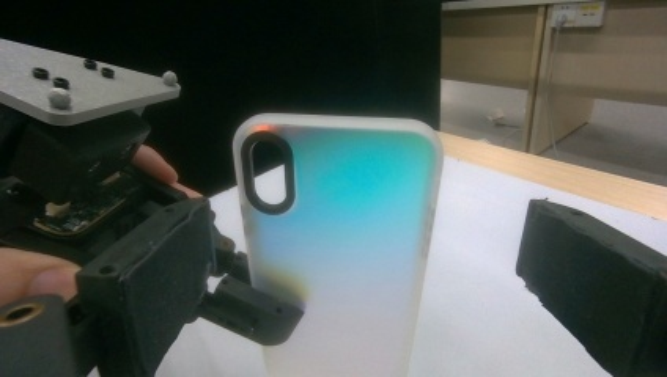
camera distance the point at (236, 84) minus the point at (66, 27): 33.8 cm
camera distance the point at (480, 129) minus the point at (389, 22): 65.2 cm
camera distance the point at (261, 33) minus the point at (406, 231): 105.7 cm
range to the point at (140, 123): 14.3 cm
